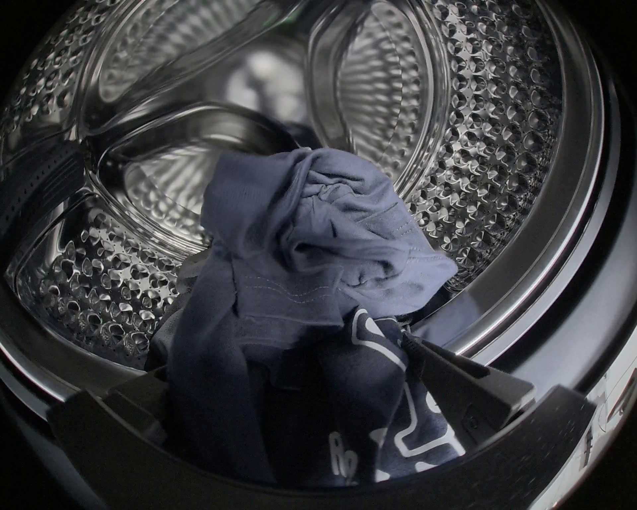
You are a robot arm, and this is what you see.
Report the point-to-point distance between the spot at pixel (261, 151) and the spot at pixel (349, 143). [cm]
11.3

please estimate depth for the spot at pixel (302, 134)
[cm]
16.9

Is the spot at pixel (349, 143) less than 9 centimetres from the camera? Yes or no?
No.

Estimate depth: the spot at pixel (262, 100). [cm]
13.1

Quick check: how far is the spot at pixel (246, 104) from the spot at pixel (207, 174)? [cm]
9.6

